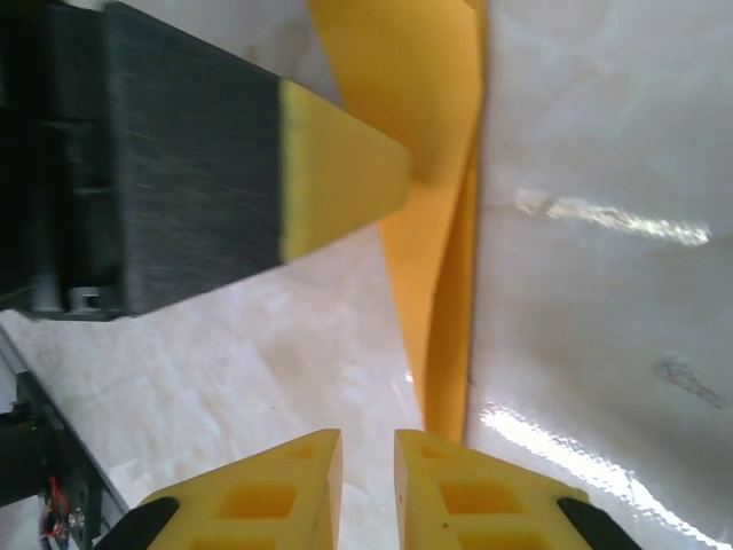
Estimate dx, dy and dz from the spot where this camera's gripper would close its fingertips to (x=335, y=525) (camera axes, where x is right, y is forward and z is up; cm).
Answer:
(-0.6, -1.1, -1.0)

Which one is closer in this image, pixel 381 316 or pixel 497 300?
pixel 497 300

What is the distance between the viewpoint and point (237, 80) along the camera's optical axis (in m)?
0.076

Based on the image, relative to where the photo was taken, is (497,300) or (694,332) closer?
(694,332)

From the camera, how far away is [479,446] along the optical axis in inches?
4.93

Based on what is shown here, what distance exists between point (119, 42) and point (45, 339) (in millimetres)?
413

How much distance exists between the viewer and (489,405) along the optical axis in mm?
123

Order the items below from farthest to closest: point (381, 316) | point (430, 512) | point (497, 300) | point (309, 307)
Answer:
point (309, 307) → point (381, 316) → point (497, 300) → point (430, 512)

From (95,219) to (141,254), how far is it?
0.014 meters

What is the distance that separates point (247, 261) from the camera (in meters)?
0.085

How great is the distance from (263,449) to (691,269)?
16.7 centimetres

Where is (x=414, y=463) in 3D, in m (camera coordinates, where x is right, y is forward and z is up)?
(0.008, 0.074, -0.030)

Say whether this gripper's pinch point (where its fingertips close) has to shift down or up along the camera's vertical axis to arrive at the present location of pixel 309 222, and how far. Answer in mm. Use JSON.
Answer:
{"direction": "up", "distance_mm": 46}

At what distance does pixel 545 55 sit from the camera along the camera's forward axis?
0.107 m

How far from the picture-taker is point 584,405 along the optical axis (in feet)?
0.350

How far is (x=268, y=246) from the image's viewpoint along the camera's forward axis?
3.32 inches

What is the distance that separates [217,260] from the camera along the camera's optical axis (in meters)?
0.083

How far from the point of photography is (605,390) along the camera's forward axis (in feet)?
0.340

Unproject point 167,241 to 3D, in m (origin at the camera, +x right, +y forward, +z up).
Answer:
(-0.036, 0.080, 0.007)

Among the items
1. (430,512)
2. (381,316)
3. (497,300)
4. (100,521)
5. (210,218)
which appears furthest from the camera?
(100,521)

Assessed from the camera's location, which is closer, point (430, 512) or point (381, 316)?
point (430, 512)

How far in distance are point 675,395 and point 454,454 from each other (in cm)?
5.4

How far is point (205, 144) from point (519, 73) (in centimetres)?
7.9

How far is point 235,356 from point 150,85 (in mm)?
145

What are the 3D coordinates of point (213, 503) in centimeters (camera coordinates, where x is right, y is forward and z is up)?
(-2.2, 6.3, -3.2)

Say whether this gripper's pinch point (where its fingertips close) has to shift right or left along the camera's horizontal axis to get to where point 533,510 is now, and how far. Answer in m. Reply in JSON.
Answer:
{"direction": "right", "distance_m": 0.022}

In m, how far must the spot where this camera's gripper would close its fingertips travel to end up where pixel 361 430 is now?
0.063
